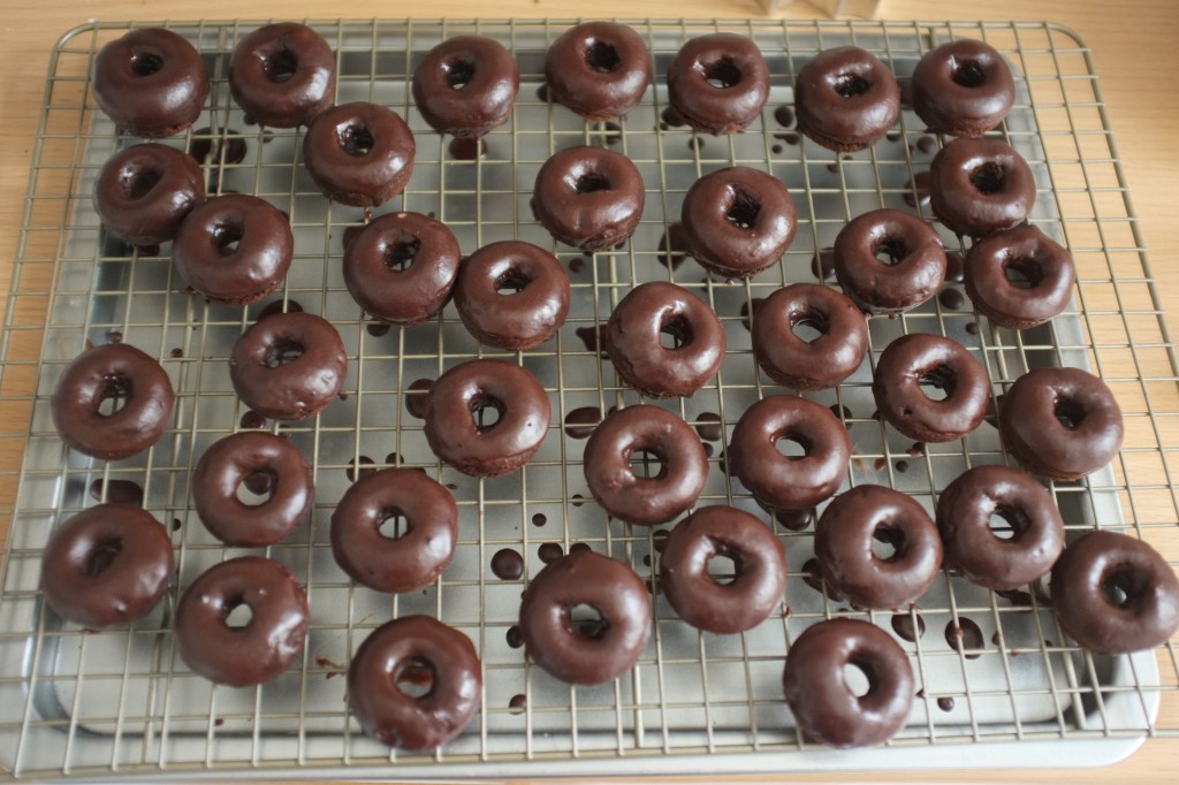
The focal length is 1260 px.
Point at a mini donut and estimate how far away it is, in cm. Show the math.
Pixel: (407, 708)
Endpoints: (352, 715), (474, 652)
Span in pixels = sqrt((474 - 352)**2 + (715 - 652)**2) = 137 px
Real span ~ 4.8 cm
Distance from the camera = focal length * real span / span in pixels = 1260 * 4.8 / 137 = 44.1 cm
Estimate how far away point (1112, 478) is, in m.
0.50
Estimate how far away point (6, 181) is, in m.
0.55
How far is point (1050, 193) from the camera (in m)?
0.55
